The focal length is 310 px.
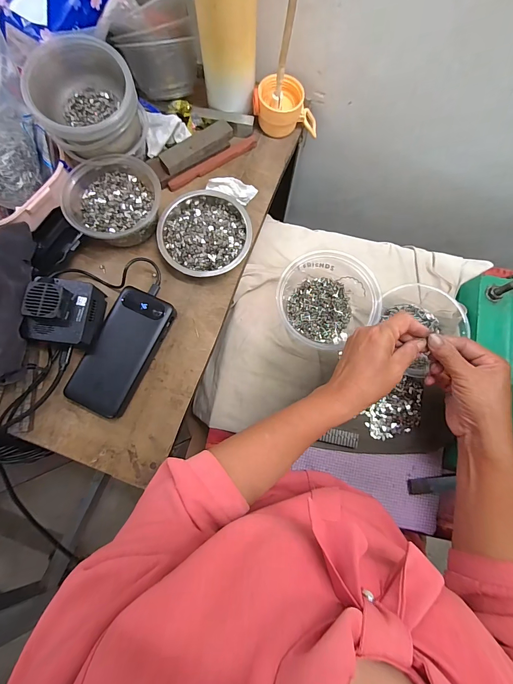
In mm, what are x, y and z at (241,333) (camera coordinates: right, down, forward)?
(-21, -12, 451)

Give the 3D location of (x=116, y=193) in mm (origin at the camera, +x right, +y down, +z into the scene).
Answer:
(-176, -187, 394)

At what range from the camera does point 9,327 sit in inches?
13.99

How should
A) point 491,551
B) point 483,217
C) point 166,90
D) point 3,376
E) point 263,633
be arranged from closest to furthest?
point 263,633
point 491,551
point 3,376
point 166,90
point 483,217

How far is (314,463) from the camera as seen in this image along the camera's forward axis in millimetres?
414

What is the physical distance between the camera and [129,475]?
0.38m

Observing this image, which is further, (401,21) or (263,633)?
(401,21)

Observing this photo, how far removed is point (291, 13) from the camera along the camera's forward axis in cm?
35.5

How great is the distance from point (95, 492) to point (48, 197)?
2.753 ft

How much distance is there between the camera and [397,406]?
1.379 feet

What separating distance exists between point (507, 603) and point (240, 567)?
0.27 m

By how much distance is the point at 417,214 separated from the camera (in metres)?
0.65

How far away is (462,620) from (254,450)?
19.5 cm

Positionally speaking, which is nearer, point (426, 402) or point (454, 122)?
point (426, 402)

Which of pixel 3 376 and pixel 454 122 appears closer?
pixel 3 376

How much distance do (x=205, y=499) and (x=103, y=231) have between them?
33.7cm

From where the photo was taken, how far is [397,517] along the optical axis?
0.40 m

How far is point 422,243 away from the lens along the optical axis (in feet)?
2.32

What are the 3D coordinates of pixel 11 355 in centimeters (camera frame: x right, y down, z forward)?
(-28.0, 1.6, 35.8)

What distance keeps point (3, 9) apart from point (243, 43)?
272 millimetres

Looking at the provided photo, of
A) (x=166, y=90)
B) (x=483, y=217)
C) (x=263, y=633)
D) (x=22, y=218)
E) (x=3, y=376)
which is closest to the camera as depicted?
(x=263, y=633)

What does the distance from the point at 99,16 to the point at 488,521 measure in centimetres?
72.8

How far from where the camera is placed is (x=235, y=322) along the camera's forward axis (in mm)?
459
